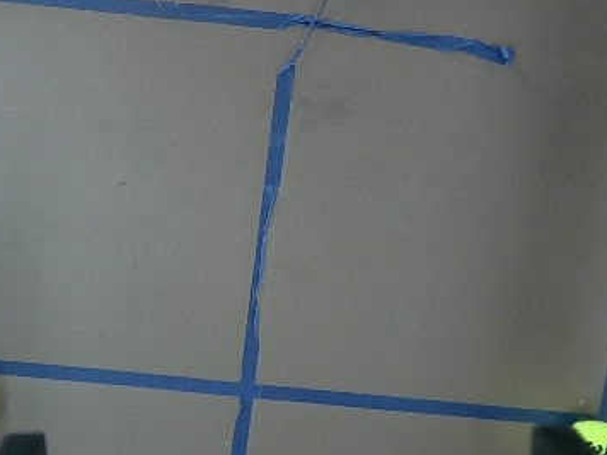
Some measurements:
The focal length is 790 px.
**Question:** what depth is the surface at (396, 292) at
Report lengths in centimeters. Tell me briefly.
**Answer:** Relative to the camera, the surface at (396, 292) sits at a depth of 51.7 centimeters.

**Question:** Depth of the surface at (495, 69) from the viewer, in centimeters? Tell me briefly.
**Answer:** In this image, the depth of the surface at (495, 69) is roughly 48.7 centimeters.

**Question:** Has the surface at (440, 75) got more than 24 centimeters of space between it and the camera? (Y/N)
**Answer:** Y.

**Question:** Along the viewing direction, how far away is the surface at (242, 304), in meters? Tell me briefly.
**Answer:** The surface at (242, 304) lies at roughly 0.509 meters from the camera.

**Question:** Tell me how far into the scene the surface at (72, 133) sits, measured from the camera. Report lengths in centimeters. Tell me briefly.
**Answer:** The surface at (72, 133) lies at roughly 46.9 centimeters from the camera.

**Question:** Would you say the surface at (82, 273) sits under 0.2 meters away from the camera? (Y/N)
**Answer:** N.

